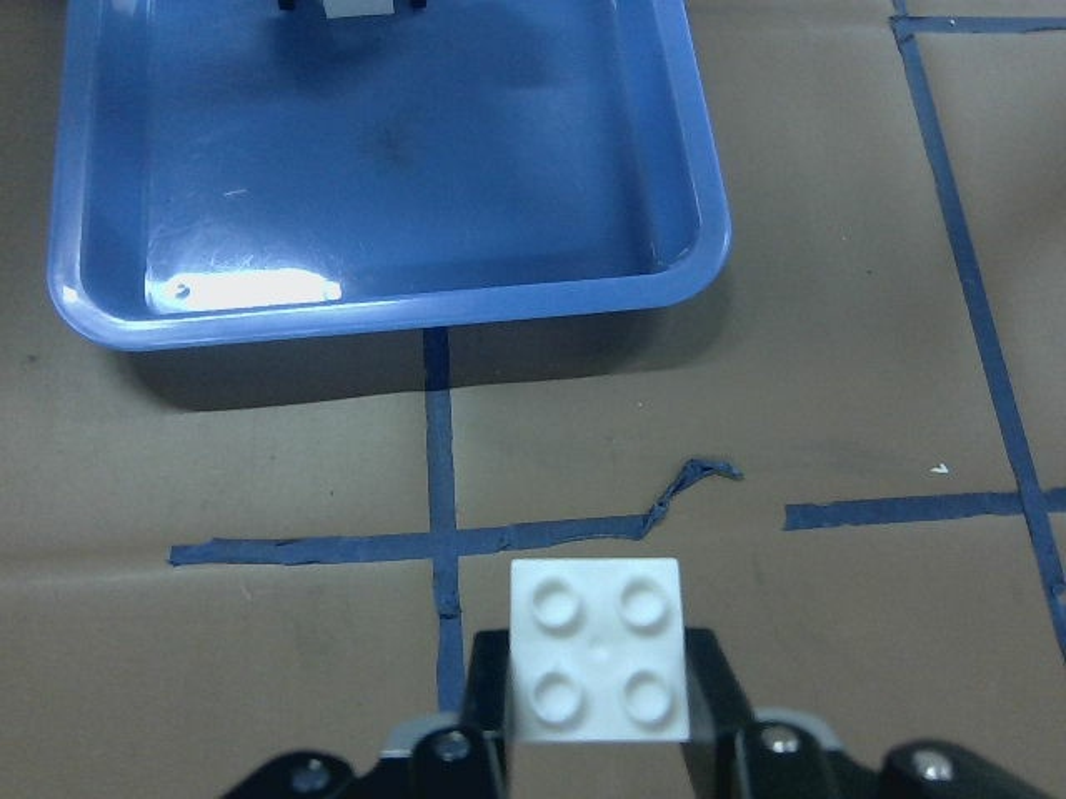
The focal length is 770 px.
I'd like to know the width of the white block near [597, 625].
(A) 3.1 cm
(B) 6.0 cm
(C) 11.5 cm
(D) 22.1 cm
(A) 3.1 cm
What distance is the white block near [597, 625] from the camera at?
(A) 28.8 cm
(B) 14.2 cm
(B) 14.2 cm
